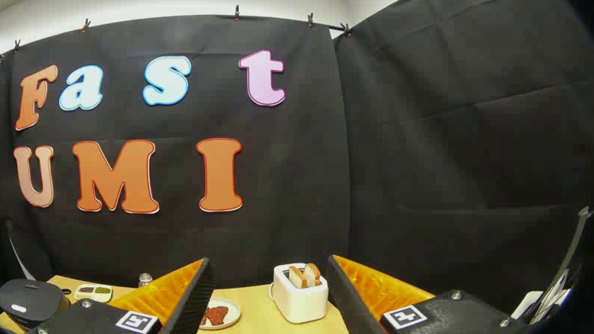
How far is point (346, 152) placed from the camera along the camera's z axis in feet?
3.405

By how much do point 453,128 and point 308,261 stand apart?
32.17 inches

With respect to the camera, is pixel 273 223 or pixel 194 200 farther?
pixel 273 223

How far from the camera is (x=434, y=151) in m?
0.697

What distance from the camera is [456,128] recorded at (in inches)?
24.44

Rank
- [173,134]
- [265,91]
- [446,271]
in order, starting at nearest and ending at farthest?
[446,271]
[173,134]
[265,91]

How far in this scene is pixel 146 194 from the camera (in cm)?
72.0

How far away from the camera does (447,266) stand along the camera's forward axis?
602 millimetres

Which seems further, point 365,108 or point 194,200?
point 365,108

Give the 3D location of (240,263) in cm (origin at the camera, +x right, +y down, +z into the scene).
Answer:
(-21.4, 44.1, 86.1)

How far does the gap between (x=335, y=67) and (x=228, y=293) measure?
1178 mm

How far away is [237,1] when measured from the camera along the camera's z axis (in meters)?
1.134

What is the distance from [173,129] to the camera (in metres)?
0.758

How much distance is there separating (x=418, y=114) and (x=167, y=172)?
91.6 centimetres

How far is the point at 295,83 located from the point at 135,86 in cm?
65.4

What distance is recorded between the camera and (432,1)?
0.577 metres

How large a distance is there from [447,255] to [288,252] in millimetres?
623

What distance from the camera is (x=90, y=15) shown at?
591 mm

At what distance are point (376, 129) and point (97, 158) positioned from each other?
108.0 cm

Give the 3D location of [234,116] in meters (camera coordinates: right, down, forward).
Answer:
(-0.232, -0.214, 0.848)

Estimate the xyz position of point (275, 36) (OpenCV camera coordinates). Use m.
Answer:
(-0.078, -0.665, 0.921)

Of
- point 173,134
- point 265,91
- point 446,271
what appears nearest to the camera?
point 446,271

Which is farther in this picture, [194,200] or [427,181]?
[194,200]
